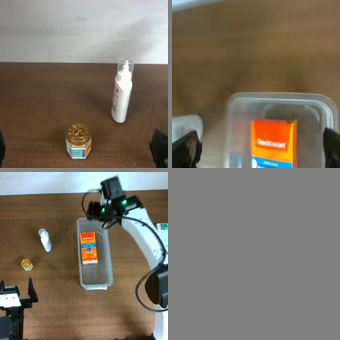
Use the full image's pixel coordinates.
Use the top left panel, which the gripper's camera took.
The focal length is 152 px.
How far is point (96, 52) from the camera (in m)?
0.614
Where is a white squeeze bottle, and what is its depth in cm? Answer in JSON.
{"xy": [122, 95], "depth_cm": 30.1}
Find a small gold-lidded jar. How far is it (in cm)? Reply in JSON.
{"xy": [79, 139], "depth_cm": 24.8}
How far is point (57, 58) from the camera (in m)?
0.636
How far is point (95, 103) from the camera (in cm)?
40.3
